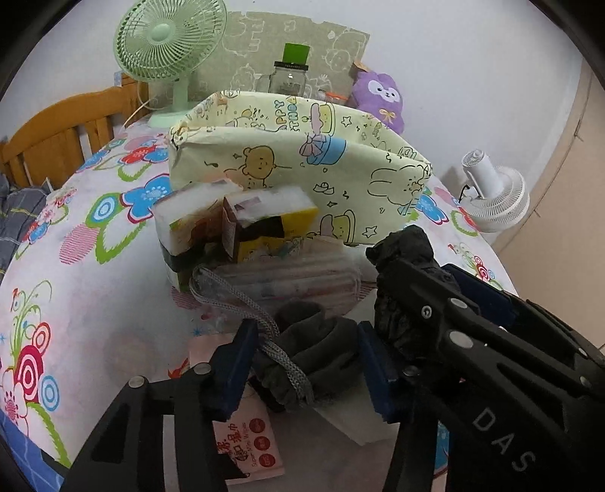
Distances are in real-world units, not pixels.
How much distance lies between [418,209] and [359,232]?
0.16 metres

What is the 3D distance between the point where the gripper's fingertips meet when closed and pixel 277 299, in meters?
0.02

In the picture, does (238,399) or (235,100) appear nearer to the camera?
(238,399)

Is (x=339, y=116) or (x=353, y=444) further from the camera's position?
(x=339, y=116)

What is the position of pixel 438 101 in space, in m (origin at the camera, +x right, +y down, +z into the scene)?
(0.416, -0.507, 0.500)

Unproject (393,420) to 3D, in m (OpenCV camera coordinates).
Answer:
(0.029, 0.050, 0.059)

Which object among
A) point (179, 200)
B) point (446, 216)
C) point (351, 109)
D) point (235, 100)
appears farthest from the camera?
point (446, 216)

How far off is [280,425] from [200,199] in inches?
5.33

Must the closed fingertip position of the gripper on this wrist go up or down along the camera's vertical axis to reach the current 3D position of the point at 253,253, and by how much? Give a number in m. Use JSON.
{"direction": "up", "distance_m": 0.042}

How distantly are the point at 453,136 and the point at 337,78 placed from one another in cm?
44.8

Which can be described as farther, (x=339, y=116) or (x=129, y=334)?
(x=339, y=116)

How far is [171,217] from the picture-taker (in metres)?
0.10

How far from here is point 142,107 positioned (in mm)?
395

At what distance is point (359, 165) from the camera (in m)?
0.15

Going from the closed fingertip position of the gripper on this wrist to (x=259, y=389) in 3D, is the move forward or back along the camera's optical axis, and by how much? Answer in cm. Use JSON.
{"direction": "back", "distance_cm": 1.8}

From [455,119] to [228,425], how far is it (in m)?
0.91

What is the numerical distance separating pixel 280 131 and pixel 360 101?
0.47m

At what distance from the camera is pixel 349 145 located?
0.13 meters

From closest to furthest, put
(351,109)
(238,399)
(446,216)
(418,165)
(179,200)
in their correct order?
(238,399)
(179,200)
(418,165)
(351,109)
(446,216)

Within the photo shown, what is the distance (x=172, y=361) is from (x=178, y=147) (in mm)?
131

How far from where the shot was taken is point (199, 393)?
0.06 m

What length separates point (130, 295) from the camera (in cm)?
14.0

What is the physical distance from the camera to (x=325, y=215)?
179 millimetres

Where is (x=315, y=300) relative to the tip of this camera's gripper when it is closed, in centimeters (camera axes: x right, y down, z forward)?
(0.7, -1.2, 2.0)

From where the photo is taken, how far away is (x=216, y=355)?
0.08 metres

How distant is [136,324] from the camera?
0.13 metres

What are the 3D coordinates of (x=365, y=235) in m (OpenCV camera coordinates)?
(0.054, -0.026, 0.202)
